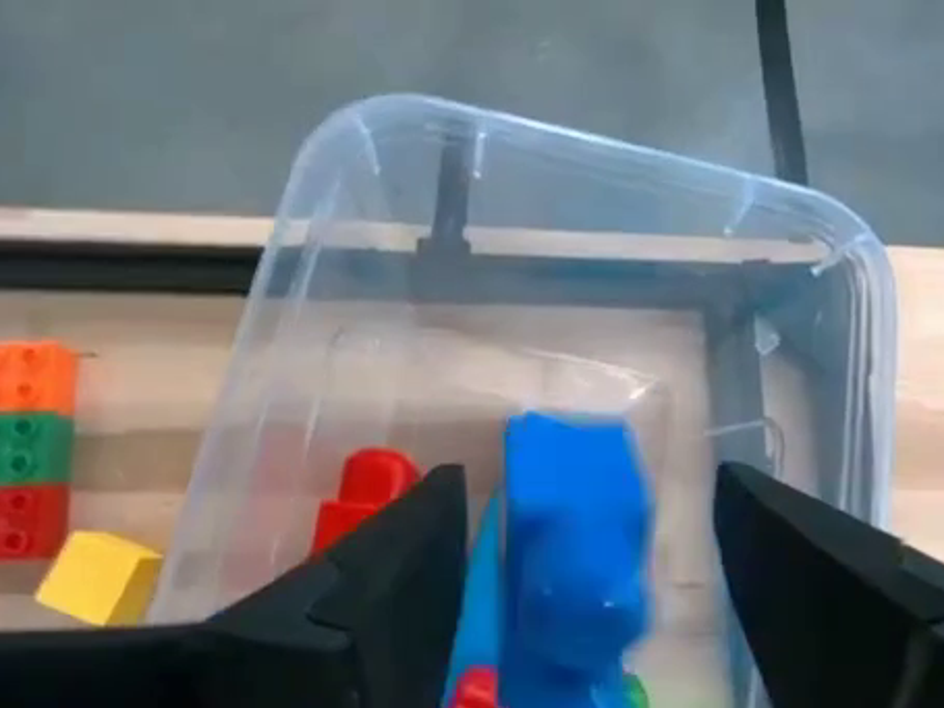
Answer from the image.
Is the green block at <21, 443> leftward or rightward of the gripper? In the photo, the green block at <21, 443> is found to the left of the gripper.
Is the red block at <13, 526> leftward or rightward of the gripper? In the photo, the red block at <13, 526> is found to the left of the gripper.
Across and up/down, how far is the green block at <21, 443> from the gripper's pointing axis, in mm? In the gripper frame, pointing the fingers straight at the green block at <21, 443> calls for a shift of 236 mm left and 75 mm down.
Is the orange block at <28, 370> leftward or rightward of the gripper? In the photo, the orange block at <28, 370> is found to the left of the gripper.
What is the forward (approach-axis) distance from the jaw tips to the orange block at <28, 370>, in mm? The remaining forward travel before the fingers are even with the orange block at <28, 370> is 185 mm.
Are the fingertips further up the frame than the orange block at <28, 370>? No.
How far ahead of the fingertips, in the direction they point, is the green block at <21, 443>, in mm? The green block at <21, 443> lies ahead of the gripper tips, along the gripper axis, by 167 mm.
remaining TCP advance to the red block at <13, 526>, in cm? The approach depth from the fingertips to the red block at <13, 526> is about 14.7 cm.
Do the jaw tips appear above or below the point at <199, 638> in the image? The jaw tips appear above the point at <199, 638> in the image.
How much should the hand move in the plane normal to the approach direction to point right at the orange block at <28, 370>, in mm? Aligning the claw with the orange block at <28, 370> in the gripper's own frame takes 239 mm left and 48 mm down.
